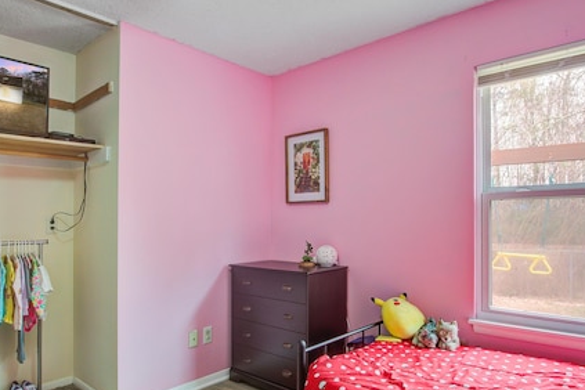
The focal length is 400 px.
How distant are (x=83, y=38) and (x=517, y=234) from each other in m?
3.13

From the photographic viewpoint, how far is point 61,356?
2830 millimetres

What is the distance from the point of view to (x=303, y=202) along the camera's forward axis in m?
3.34

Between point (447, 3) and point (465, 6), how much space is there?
13 centimetres

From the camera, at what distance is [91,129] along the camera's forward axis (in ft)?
9.18

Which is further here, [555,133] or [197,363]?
[197,363]

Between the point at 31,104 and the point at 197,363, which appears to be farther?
the point at 197,363

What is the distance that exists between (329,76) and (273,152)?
2.69 ft

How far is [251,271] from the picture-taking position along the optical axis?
9.82 feet

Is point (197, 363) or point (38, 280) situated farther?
point (197, 363)

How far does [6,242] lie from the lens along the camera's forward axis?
2424mm

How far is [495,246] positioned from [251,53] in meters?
2.19

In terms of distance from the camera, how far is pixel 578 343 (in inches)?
84.2

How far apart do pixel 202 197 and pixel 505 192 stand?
2.02m

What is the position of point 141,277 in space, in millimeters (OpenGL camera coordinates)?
(-1030, -562, -2597)

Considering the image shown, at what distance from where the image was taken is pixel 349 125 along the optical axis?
308cm

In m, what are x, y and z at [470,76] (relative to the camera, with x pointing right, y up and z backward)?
(1.07, 0.71, -2.56)

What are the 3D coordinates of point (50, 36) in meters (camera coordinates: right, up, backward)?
(-1.70, 1.11, -2.73)

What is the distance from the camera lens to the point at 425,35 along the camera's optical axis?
108 inches

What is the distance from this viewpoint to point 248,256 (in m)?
3.35

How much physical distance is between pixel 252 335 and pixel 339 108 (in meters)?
1.86
